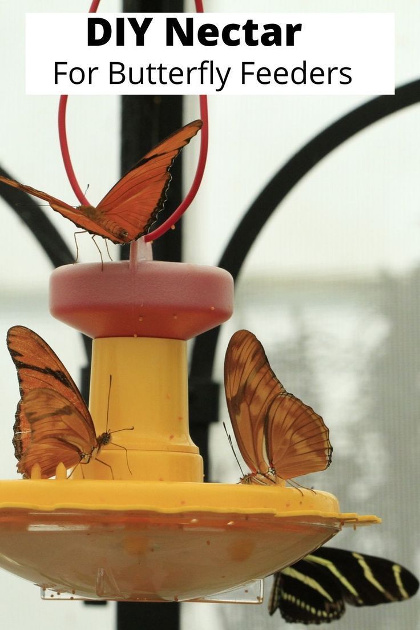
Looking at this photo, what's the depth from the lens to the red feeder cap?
around 40.3 cm
